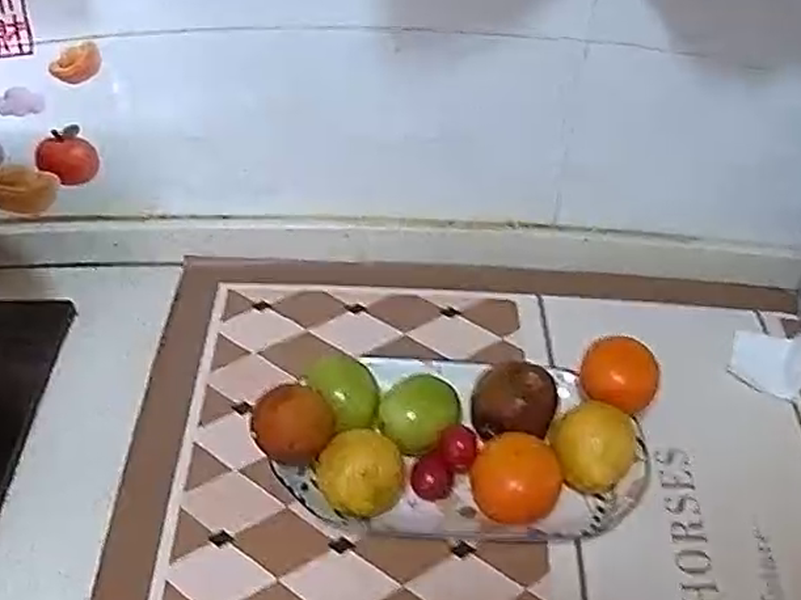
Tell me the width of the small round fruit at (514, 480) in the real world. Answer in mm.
Probably around 61 millimetres.
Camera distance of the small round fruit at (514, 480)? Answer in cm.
51.3 centimetres from the camera.
